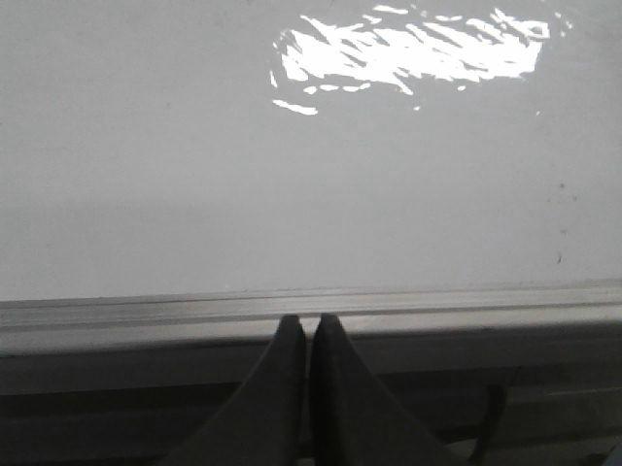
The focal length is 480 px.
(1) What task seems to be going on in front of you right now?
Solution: No clear task is visible, as my gripper is just held near the edge of an empty pale surface.
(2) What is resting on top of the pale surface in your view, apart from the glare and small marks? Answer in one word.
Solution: Nothing
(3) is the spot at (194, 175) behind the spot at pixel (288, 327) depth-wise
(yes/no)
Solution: yes
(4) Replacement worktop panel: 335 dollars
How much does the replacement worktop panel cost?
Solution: The replacement worktop panel costs 335 dollars.
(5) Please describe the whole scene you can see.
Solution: A smooth, pale grey or white surface fills most of the view, with a bright streaky reflection near the top and a few small dark specks on the right. Its front edge runs across the lower part of the picture, with darker horizontal bands below it. Two dark, pointed gripper fingers come up from the bottom and meet near the middle.
